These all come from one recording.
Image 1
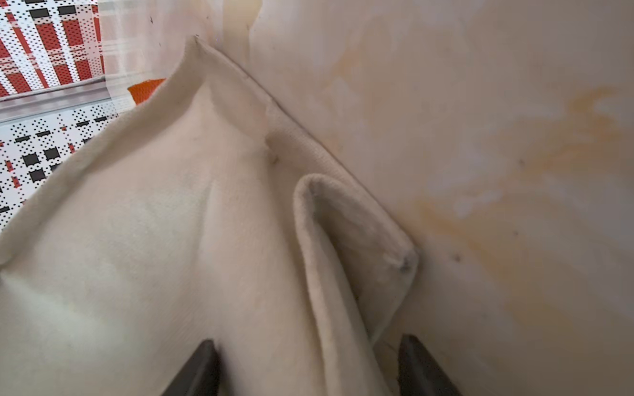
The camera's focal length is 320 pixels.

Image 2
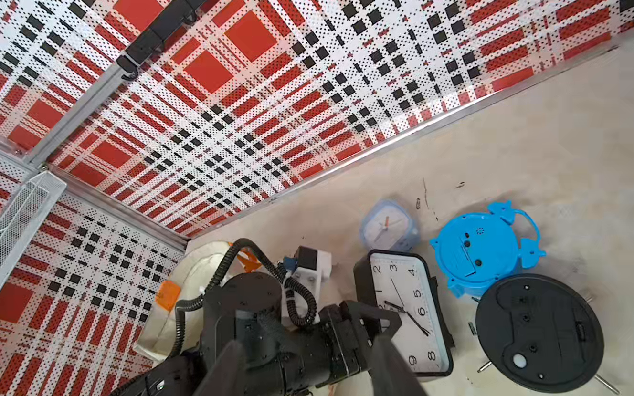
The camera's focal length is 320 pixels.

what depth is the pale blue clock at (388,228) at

59.9 centimetres

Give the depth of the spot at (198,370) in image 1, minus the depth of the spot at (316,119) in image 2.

-63.0 centimetres

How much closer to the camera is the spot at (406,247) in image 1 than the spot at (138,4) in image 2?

41.0 centimetres

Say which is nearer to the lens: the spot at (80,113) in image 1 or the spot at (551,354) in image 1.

The spot at (551,354) in image 1

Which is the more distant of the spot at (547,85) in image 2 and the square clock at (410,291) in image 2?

The spot at (547,85) in image 2

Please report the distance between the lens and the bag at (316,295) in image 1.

8.7 centimetres

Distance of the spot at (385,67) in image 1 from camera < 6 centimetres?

No

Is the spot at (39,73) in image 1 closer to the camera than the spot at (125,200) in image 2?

Yes

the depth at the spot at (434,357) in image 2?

45.4 centimetres

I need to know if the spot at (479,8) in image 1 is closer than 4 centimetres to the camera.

No

